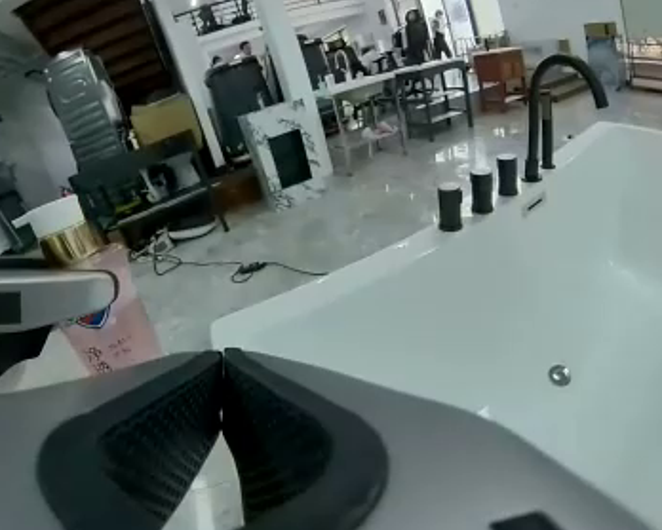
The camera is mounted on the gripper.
i need the depth for the bottle at (94, 321)
Give it in meters. Just the number.
0.15

is the bathtub at (375, 320) behind pixel (314, 88) depth-wise
Reply YES or NO.
NO

Tell me the distance from the viewpoint to pixel (301, 116). Give it in meters. Just the number.
2.00

camera to pixel (280, 291) distance pls
Give it in meters. Just the number.
1.43

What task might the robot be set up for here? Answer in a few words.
Possibly bathroom cleaning or bottle handling

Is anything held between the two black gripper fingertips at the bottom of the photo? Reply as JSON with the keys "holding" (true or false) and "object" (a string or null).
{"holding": false, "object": null}

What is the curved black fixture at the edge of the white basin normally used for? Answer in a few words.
Running water into the tub

